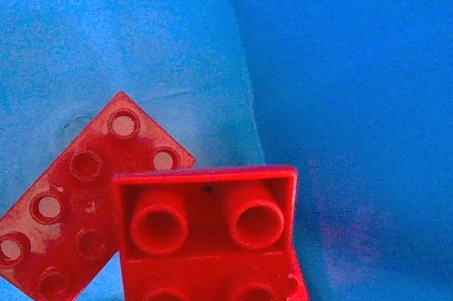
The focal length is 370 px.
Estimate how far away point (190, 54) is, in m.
0.131
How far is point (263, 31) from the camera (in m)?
0.119
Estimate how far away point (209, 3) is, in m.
0.132
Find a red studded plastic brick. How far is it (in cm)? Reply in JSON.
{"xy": [209, 276], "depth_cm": 6.6}
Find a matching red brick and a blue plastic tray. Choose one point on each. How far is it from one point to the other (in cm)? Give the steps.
Matching red brick: at (82, 214), depth ≈ 10.6 cm
Blue plastic tray: at (363, 108), depth ≈ 8.8 cm
Difference across the image ≈ 7.8 cm
Depth difference = 10.6 - 8.8 = 1.8 cm
Straight-line distance = √(difference across the image² + depth difference²) = √(7.8² + 1.8²) = 8.0 cm
